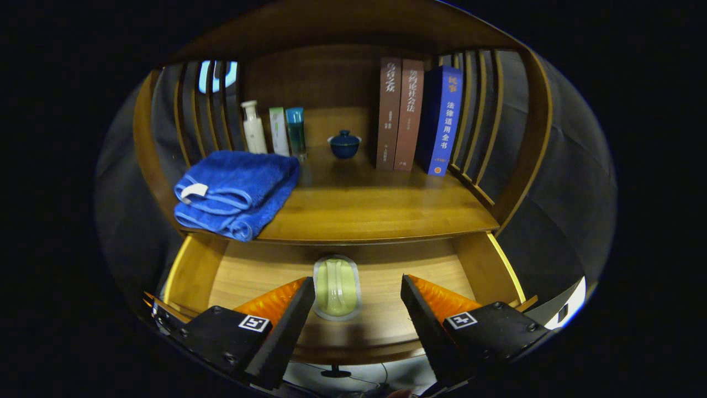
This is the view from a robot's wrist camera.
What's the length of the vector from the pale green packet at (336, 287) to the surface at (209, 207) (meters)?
0.226 meters

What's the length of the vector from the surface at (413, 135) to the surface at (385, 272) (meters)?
0.284 meters

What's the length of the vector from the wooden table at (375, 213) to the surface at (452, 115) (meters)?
0.241 meters

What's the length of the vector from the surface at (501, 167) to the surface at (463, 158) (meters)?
0.493 meters

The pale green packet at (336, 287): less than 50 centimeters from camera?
yes

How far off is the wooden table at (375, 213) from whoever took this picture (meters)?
0.247 meters

